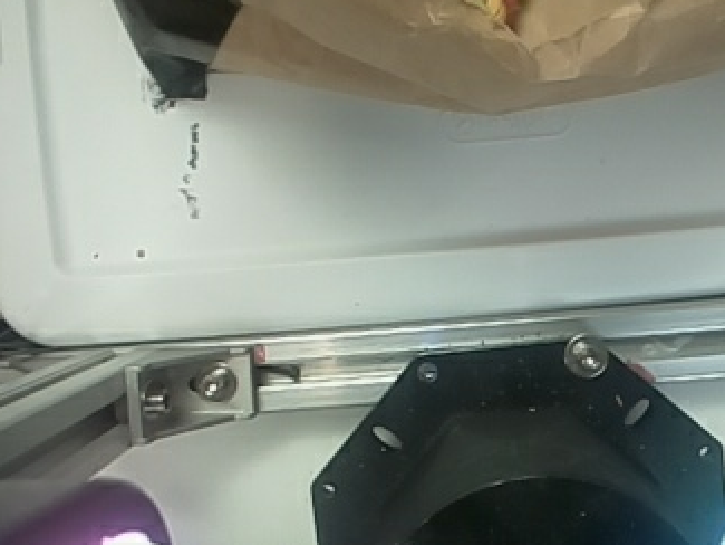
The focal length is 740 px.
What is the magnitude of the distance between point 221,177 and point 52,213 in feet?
0.22

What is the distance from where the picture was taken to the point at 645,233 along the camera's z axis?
0.27 meters

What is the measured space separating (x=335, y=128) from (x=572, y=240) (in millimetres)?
99

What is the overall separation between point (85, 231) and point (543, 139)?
0.18 metres

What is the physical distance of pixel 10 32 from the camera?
0.29 metres

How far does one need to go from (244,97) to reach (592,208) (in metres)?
0.14

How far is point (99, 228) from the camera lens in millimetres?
289

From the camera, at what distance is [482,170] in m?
0.28

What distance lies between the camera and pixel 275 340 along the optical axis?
0.939 ft

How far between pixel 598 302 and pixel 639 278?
0.02 metres

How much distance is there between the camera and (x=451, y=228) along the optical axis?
0.909ft

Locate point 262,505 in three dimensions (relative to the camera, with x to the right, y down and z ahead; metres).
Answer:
(-0.040, 0.092, 0.294)

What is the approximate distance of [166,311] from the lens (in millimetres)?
286

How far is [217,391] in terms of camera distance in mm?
283

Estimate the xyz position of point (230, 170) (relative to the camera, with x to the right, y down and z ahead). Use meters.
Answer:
(-0.050, -0.039, 0.285)

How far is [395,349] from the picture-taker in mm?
281

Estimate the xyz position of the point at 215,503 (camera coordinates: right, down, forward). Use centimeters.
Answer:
(-5.9, 9.2, 29.6)

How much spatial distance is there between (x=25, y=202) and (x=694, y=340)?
264 millimetres
